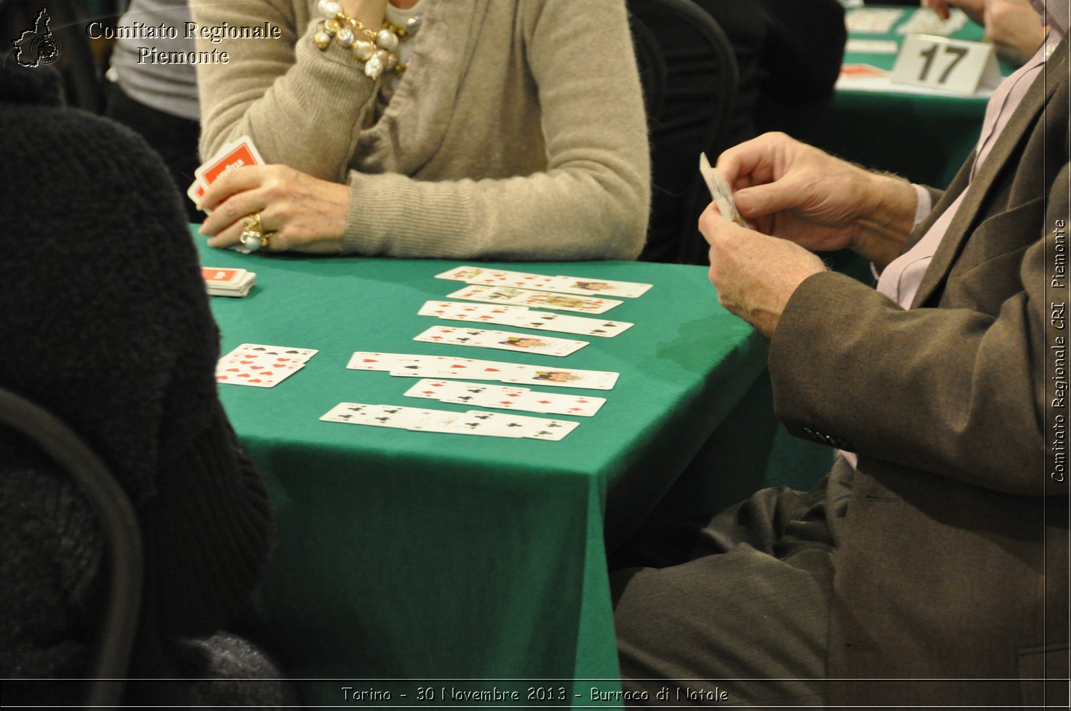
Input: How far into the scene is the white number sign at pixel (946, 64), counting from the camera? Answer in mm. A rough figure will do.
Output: 1697 mm.
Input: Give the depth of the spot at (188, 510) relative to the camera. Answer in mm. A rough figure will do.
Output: 737 mm.
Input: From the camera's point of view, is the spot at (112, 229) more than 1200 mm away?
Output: No.
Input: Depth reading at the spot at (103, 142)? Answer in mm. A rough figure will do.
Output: 697 mm.
